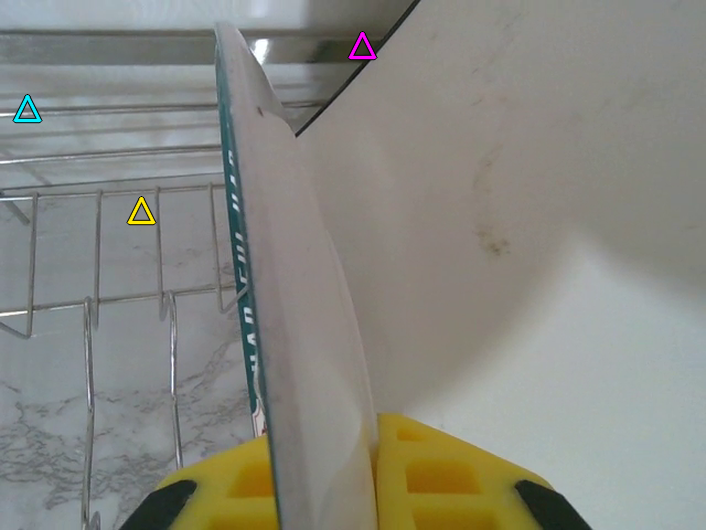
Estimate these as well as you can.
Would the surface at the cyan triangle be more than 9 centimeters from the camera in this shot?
yep
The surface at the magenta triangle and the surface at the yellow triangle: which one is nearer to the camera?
surface at the magenta triangle
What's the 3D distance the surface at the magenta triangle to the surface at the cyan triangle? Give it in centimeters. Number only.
15
